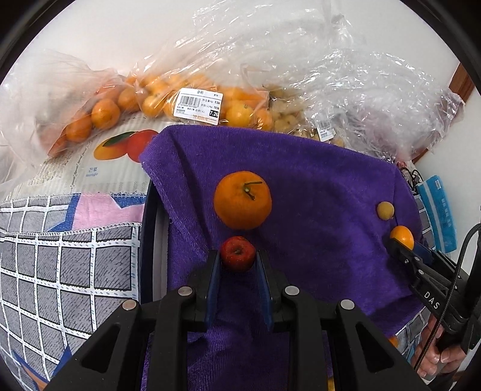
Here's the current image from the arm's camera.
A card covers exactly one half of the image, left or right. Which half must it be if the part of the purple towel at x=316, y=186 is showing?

left

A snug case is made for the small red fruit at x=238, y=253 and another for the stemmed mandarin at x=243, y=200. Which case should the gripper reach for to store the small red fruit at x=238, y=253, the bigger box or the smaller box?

the smaller box

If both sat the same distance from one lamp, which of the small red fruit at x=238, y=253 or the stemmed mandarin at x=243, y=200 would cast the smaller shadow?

the small red fruit

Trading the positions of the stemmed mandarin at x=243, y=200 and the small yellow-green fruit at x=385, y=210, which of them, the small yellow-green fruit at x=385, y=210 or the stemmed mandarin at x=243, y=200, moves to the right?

the stemmed mandarin

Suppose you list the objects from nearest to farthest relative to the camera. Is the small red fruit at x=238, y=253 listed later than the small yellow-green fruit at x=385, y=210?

no

